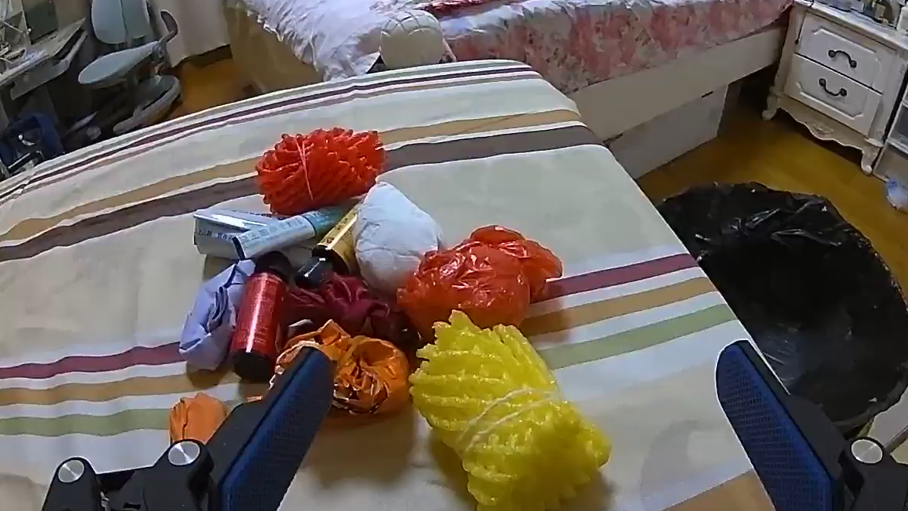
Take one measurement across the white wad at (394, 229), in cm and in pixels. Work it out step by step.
Actual span ≈ 4.1 cm
Edges: (357, 265), (418, 207)
Apparent span = √((418 - 357)² + (265 - 207)²) = 84 px
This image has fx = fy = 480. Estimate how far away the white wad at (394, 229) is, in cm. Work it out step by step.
Depth = focal length × actual span / apparent span = 480 × 4.1 / 84 = 23.4 cm
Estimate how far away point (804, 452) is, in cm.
6.6
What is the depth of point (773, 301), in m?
0.438
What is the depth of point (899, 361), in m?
0.274
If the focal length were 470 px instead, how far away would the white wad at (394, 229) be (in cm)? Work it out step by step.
Depth = focal length × actual span / apparent span = 470 × 4.1 / 84 = 22.9 cm
